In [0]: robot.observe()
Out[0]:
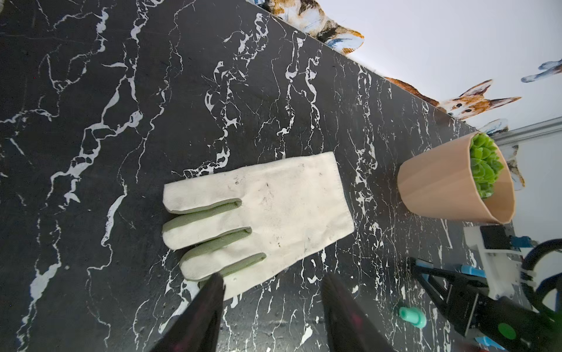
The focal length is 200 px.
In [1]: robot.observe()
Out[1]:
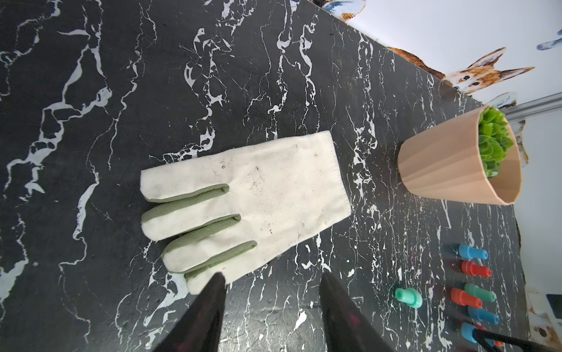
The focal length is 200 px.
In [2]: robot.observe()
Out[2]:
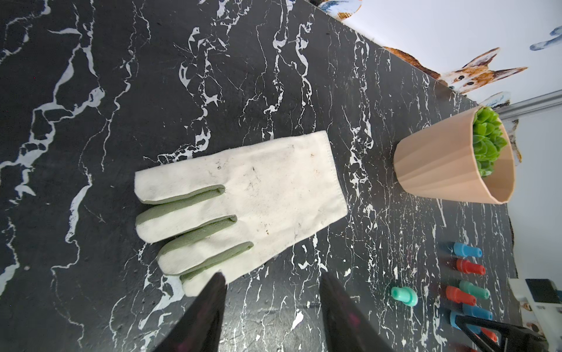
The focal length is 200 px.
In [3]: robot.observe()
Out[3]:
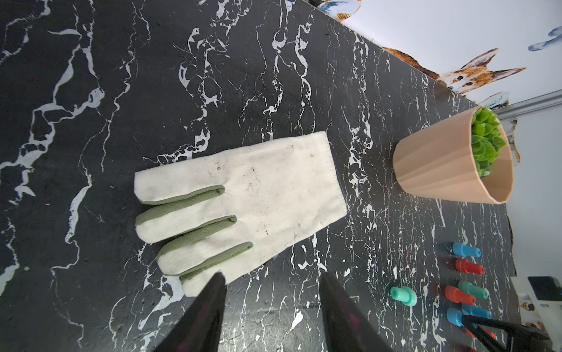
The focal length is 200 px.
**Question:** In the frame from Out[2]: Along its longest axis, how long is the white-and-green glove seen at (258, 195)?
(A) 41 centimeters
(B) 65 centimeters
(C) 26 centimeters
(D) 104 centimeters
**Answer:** (C)

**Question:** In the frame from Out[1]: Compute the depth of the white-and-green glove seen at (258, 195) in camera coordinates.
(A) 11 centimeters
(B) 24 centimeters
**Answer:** (B)

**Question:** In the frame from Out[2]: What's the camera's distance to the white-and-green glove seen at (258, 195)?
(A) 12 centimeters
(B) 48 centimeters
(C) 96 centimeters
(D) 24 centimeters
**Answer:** (D)

